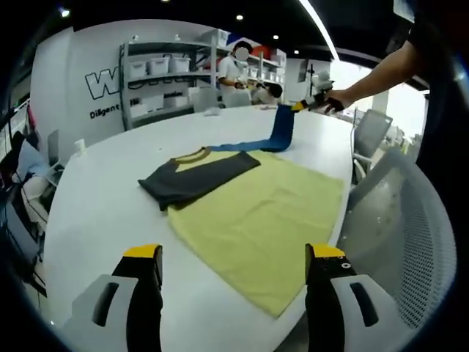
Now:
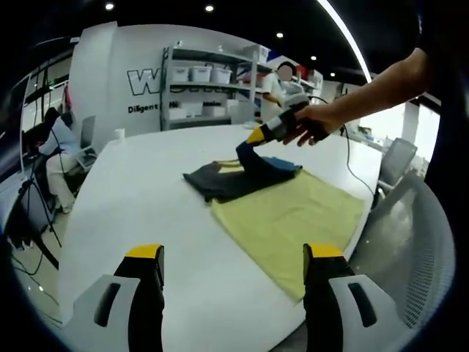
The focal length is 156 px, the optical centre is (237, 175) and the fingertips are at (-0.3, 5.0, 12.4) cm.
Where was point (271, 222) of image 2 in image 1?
[236, 224]
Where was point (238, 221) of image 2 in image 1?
[198, 229]
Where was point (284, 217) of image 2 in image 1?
[251, 215]
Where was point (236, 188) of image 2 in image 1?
[194, 188]
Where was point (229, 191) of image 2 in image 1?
[187, 192]
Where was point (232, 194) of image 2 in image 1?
[190, 197]
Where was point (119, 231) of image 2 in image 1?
[85, 255]
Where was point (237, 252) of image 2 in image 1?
[199, 267]
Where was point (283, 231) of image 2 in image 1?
[251, 233]
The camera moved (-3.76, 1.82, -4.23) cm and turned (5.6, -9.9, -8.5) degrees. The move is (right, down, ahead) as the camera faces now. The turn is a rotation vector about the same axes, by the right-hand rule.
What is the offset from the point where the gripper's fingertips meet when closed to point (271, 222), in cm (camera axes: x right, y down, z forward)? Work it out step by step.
Match in image 1: (236, 224)
Lens distortion: small
With the camera's turn undone = (236, 224) rotated by (-5.6, 9.9, 8.5) degrees = (255, 243)
Shift in y = 243 − 222 = 21 px
Pixels from centre = 243 − 175 = 68 px
Depth = (focal length × move down − pixels from centre × move ahead) / shift = (156 × 1.82 − 68 × (-4.23)) / 21 = (283.92 − (-287.64)) / 21 = 571.56 / 21 = 27.2 cm
Right of the camera ≈ 6.2 cm
Down from the camera ≈ 8.6 cm
Offset = (right, down, depth) − fingertips = (6.2, 8.6, 27.2) − (-0.3, 5.0, 12.4) = (6.5, 3.6, 14.8) cm
If I closed now, would that point be between the fingertips? no
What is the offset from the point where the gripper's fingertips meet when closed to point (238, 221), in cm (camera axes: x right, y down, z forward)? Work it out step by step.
Match in image 1: (198, 229)
Lens distortion: too large to triangulate
Estimated depth ≈ 27.1 cm
Right of the camera ≈ 0.2 cm
Down from the camera ≈ 8.3 cm
Offset = (right, down, depth) − fingertips = (0.2, 8.3, 27.1) − (-0.3, 5.0, 12.4) = (0.5, 3.3, 14.7) cm
If I closed now, would that point be between the fingertips? no
